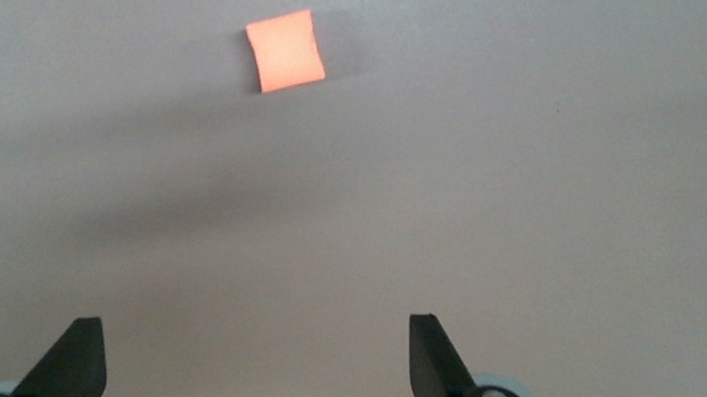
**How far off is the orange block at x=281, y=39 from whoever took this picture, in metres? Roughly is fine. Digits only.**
0.48

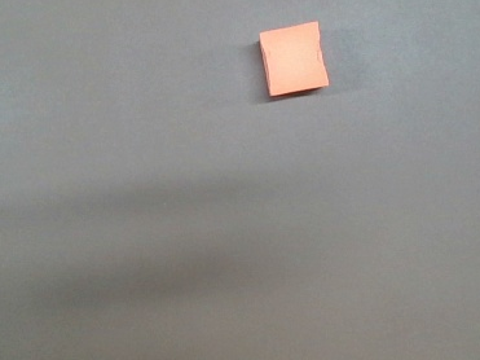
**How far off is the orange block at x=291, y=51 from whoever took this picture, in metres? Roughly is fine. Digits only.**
0.51

